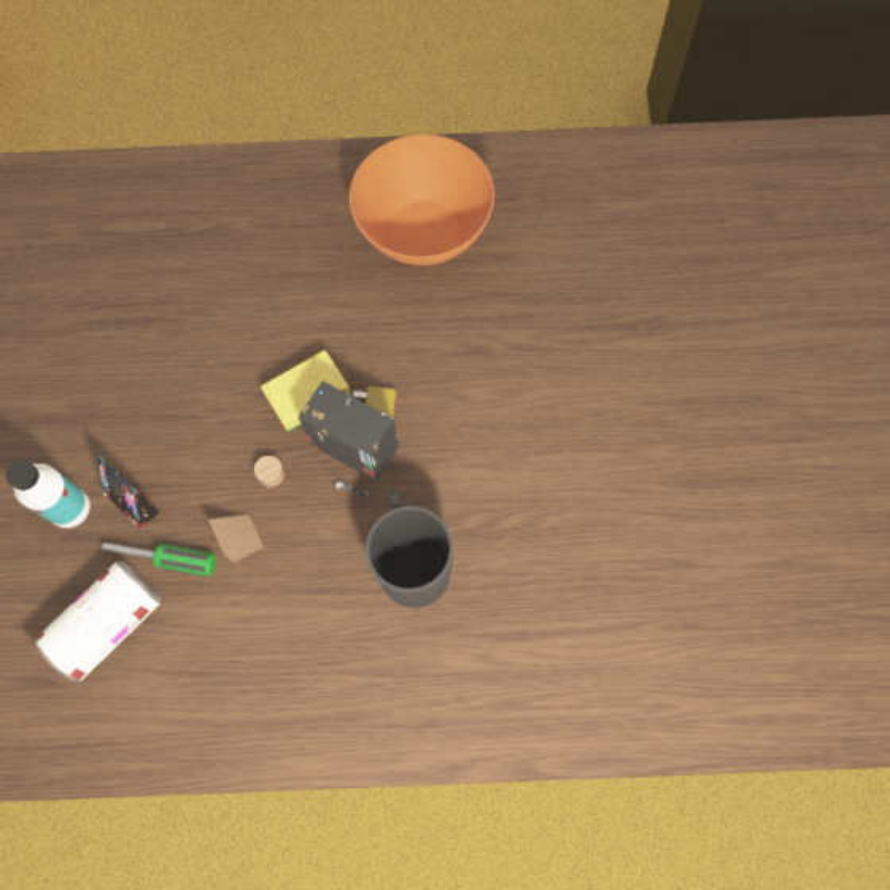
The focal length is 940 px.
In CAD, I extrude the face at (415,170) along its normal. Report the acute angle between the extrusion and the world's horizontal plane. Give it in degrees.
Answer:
30 degrees
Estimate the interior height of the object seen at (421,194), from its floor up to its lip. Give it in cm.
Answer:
8.1 cm
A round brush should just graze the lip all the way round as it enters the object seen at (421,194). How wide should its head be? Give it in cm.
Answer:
17.3 cm
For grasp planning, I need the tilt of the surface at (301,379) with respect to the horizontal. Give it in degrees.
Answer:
0 degrees
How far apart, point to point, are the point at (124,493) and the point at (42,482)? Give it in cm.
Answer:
9.1 cm
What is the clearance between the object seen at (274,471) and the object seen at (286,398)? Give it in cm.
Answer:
4.0 cm
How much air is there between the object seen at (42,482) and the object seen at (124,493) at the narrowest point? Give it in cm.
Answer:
1.8 cm
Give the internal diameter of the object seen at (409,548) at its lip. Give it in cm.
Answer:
8.2 cm
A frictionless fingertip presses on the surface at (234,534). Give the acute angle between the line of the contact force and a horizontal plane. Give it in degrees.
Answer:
40 degrees
